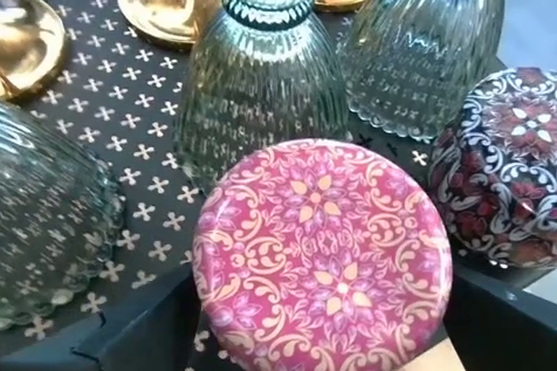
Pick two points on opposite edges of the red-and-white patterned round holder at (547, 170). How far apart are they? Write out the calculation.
True size ≈ 6.0 cm
Edges: (542, 70), (542, 268)
Apparent size = 268 - 70 = 198 px
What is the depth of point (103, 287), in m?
0.121
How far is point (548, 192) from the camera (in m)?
0.098
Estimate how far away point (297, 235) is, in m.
0.086
